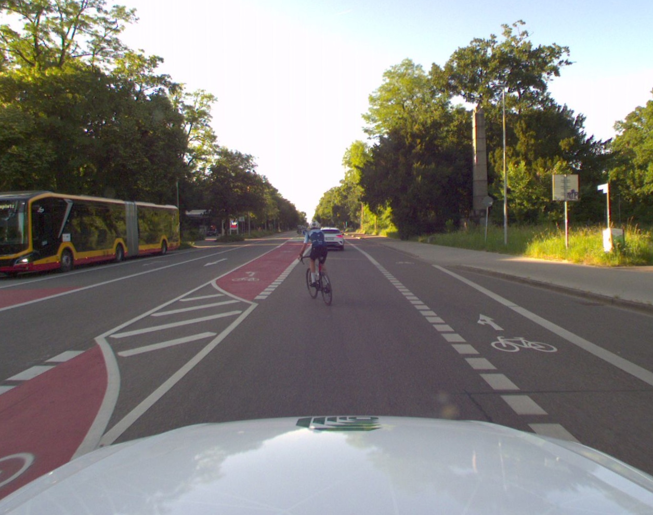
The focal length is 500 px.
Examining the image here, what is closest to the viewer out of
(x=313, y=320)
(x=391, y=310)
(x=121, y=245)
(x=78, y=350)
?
(x=78, y=350)

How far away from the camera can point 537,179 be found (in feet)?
133

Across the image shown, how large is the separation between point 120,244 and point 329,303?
19.1 meters

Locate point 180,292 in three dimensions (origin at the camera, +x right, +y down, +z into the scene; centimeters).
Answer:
(-347, 79, 1205)

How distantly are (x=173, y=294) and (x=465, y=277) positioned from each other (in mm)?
8842

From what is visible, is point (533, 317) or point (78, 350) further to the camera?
point (533, 317)

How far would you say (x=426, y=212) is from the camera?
2098 inches

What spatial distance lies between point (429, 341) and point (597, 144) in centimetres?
4397

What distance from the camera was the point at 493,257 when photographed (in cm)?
2277

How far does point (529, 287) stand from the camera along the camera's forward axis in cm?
1292

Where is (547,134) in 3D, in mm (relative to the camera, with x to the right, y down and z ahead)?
(19103, -10623, 42986)

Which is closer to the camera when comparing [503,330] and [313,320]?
[503,330]

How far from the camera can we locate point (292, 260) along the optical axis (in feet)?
74.7

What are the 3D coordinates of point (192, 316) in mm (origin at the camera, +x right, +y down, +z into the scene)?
(-2302, 991, 8743)

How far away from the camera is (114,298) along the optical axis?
11.4 m

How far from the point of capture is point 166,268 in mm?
20255

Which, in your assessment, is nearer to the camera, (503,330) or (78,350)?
(78,350)

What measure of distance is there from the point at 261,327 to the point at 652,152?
7392 cm

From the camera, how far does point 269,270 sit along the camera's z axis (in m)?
17.9

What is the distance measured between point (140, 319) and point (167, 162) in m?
35.3

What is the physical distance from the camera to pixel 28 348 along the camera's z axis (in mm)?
6618

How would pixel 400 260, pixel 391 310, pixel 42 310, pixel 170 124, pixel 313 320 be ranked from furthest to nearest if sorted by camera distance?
pixel 170 124
pixel 400 260
pixel 42 310
pixel 391 310
pixel 313 320

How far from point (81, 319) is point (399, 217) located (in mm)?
41515
